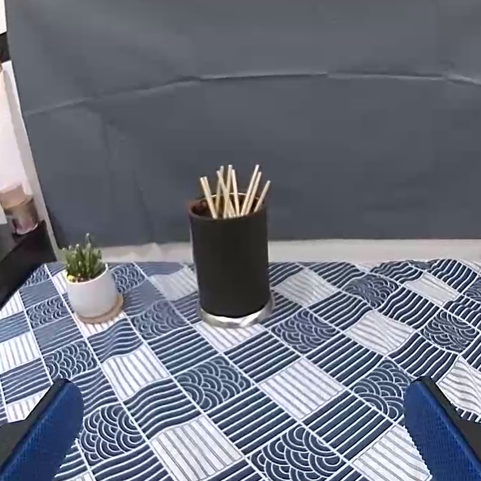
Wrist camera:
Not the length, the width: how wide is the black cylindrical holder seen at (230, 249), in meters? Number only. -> 0.100
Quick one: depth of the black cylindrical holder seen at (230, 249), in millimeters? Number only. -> 511
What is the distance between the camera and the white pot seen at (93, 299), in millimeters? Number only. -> 573
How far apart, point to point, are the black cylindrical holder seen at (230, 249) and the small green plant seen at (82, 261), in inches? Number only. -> 9.1
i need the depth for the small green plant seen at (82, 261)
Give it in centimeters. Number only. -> 56.7
